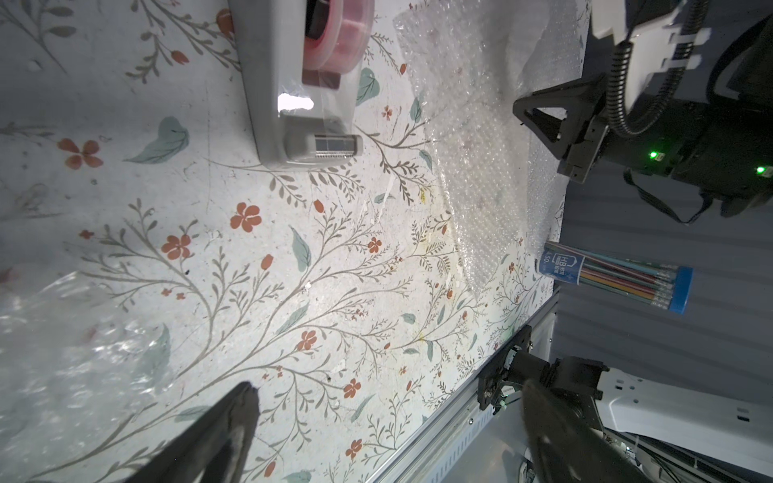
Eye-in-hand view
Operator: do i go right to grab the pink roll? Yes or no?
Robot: no
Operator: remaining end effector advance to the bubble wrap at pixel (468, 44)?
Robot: 26.6 cm
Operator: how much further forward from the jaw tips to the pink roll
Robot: 8.8 cm
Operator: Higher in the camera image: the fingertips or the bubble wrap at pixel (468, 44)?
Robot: the bubble wrap at pixel (468, 44)
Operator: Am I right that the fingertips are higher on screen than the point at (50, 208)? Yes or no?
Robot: no
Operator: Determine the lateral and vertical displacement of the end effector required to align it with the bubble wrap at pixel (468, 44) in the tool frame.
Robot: 8.3 cm to the right, 13.1 cm up
